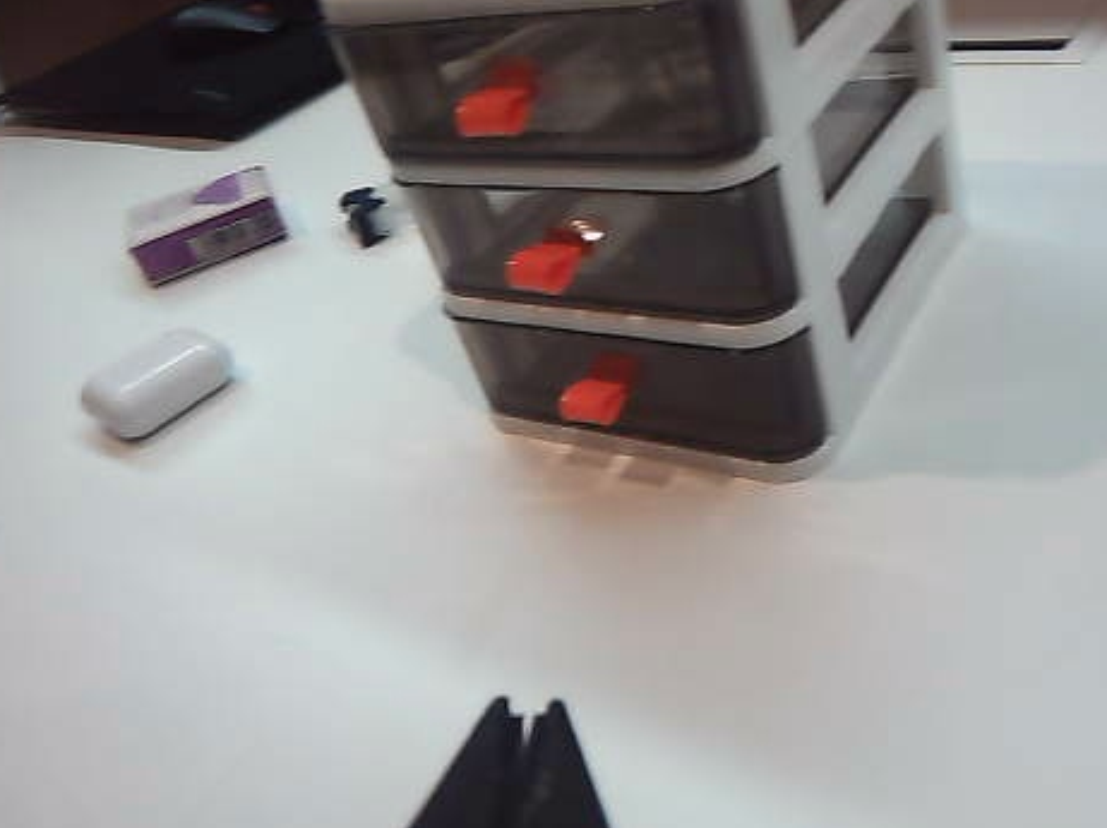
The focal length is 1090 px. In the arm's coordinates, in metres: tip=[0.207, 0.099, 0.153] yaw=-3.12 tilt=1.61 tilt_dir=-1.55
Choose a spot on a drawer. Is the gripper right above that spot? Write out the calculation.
Drawer: at (656, 145)
Spot straight below the gripper: below the image
Offset right in the image ≈ 0.006 m
Offset up in the image ≈ 0.197 m
Image right, in the arm's axes = (cos(yaw), sin(yaw)) = (cos(-3.12), sin(-3.12)) = (-1.000, -0.022)
Image up, in the arm's axes = (-sin(yaw), cos(yaw)) = (0.022, -1.000)
Move = offset right * image right + offset up * image up = 0.006 * (-1.000, -0.022) + 0.197 * (0.022, -1.000) = (-0.002, -0.197) m
Goal = tip + move = (0.207, 0.099) + (-0.002, -0.197) = (0.205, -0.098) m
Distance to move = sqrt((-0.002)^2 + (-0.197)^2) = 0.197 m
Lined up (within 0.02 m)? 0.197 >= 0.02, so no
